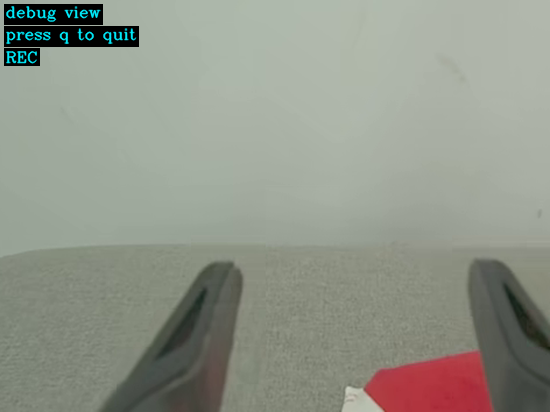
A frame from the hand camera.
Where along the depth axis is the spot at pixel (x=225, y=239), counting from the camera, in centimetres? 71.0
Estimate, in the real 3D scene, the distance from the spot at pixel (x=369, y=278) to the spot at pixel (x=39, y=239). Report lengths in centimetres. 48.5
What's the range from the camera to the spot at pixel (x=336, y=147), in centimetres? 64.8
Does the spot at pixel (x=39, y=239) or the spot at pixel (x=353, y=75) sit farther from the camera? spot at pixel (x=39, y=239)
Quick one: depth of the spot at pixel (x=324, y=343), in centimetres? 31.5
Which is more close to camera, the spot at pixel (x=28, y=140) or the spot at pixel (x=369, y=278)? spot at pixel (x=369, y=278)
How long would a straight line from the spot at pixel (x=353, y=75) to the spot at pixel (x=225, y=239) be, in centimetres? 25.2
